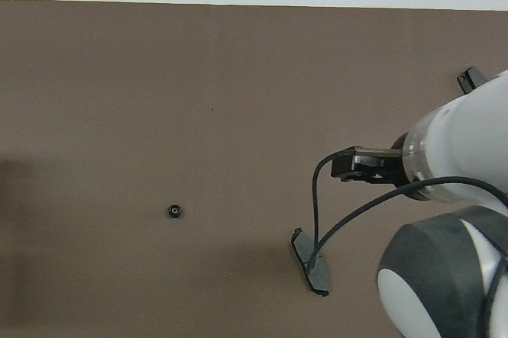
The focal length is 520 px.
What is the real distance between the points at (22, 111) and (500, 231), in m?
0.772
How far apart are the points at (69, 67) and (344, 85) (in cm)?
48.2
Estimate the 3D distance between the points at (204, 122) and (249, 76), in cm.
11.5
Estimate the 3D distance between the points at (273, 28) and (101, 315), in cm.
57.6
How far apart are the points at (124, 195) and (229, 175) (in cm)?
18.1
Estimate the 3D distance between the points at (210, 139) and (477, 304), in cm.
60.9
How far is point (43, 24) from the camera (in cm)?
92.6
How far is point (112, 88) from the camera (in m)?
0.901
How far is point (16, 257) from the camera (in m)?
0.862
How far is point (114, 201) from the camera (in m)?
0.883
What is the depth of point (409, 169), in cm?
47.9
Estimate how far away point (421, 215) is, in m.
0.885
